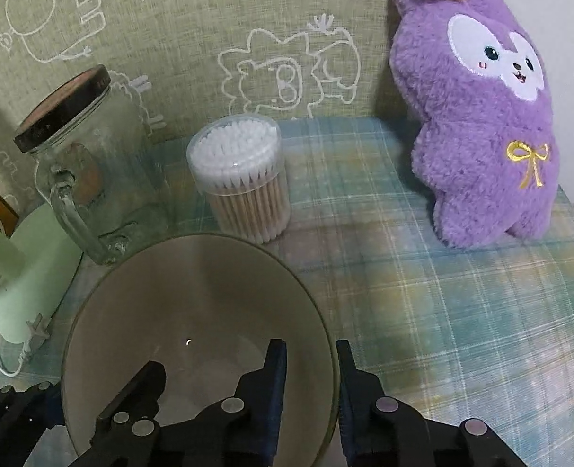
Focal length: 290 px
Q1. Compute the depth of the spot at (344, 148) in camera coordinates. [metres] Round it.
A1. 0.26 metres

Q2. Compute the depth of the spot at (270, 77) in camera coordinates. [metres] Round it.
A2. 0.24 metres

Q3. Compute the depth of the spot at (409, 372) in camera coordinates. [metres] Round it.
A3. 0.14 metres

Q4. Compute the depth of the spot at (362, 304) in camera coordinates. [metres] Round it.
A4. 0.17 metres

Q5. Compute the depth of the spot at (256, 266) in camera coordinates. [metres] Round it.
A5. 0.13 metres

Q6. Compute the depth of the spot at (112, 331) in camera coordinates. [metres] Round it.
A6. 0.12 metres

